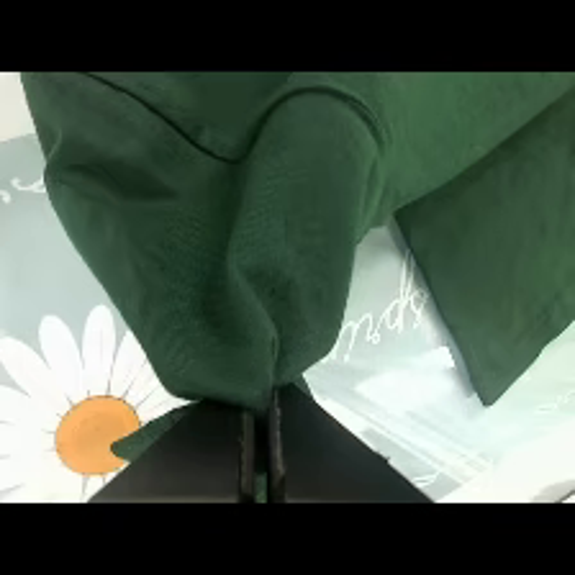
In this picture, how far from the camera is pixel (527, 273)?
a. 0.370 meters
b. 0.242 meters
a
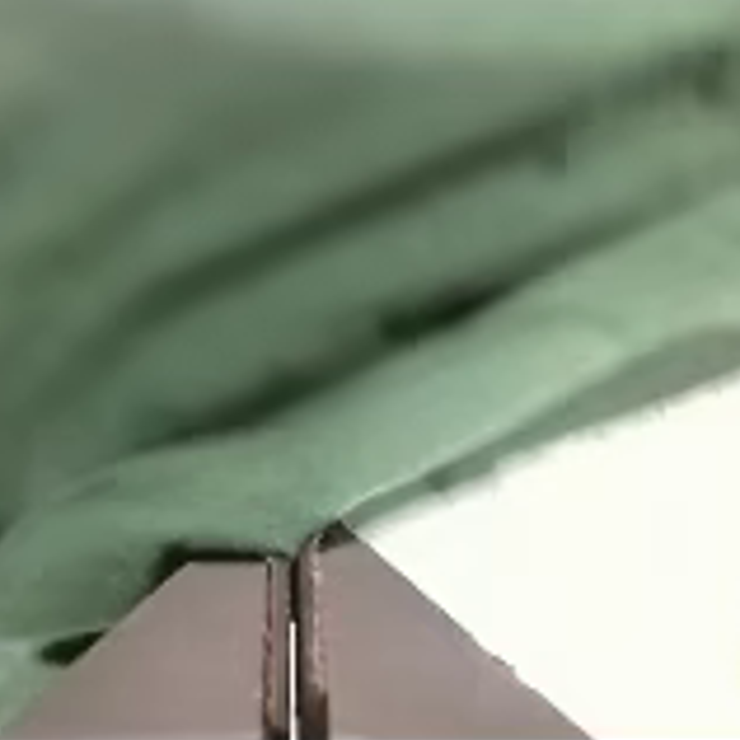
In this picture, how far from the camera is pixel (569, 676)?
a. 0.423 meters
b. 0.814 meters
a
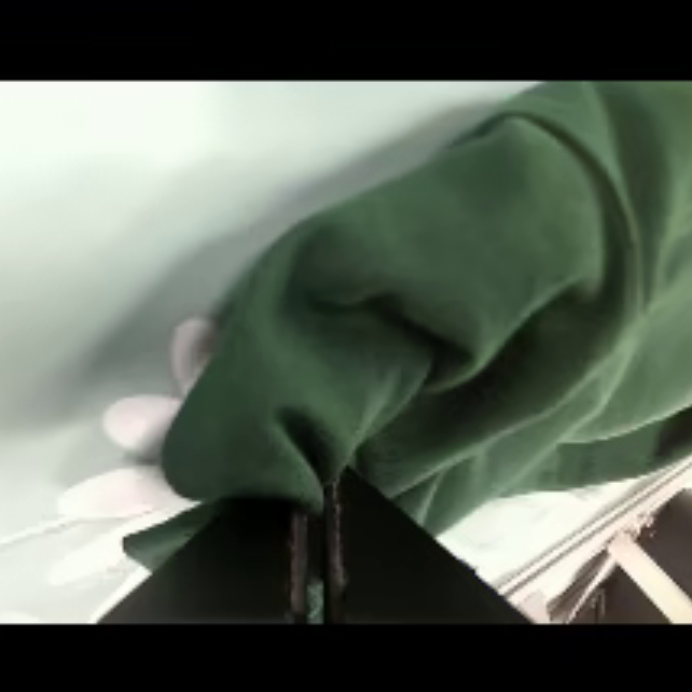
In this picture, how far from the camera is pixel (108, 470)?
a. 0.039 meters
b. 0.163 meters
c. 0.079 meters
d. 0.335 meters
b
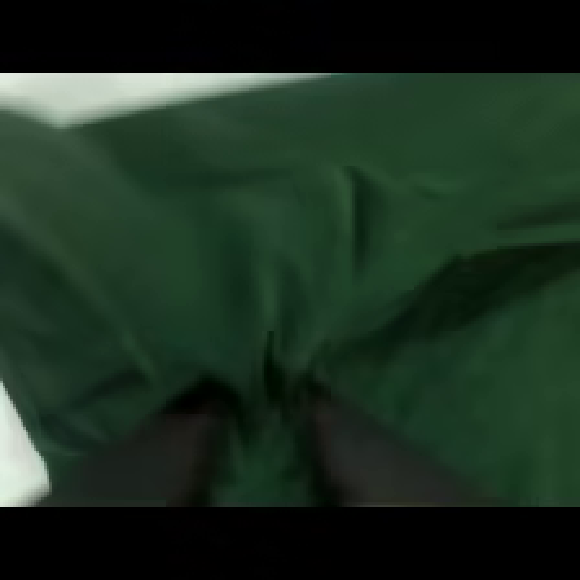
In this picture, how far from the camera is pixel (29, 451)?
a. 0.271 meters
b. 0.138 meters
a
